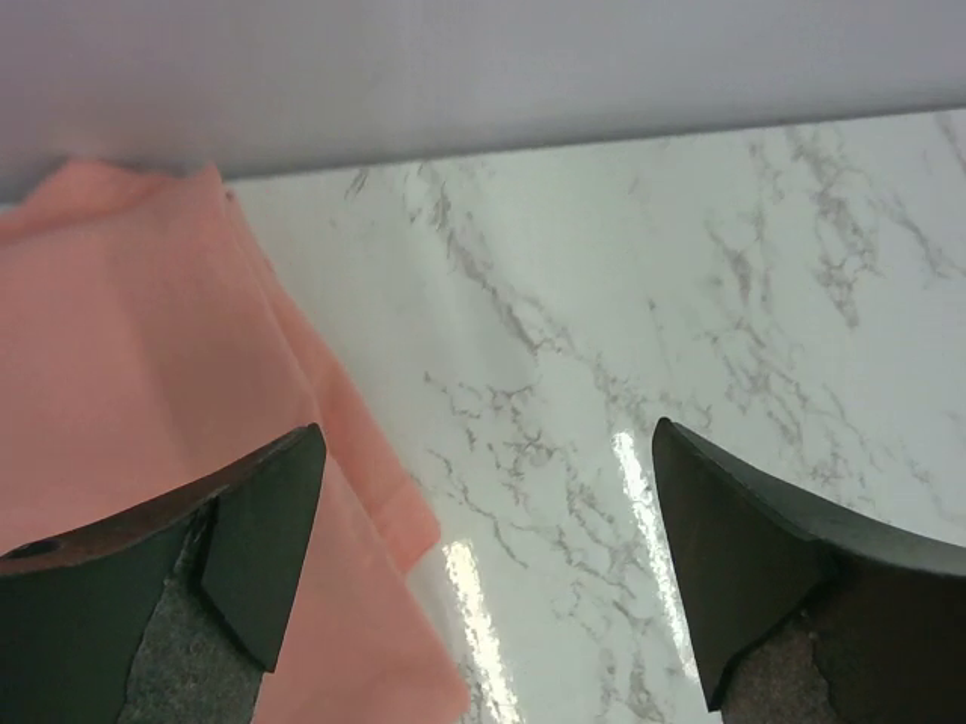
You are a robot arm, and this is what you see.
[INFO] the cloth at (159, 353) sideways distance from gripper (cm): 12.1 to the left
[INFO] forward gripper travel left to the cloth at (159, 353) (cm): 6.1
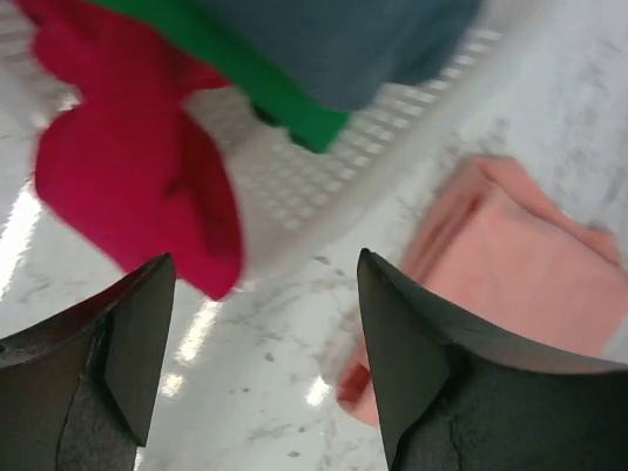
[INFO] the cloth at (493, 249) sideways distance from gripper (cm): 18.3 to the right
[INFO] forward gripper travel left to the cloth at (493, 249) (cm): 12.8
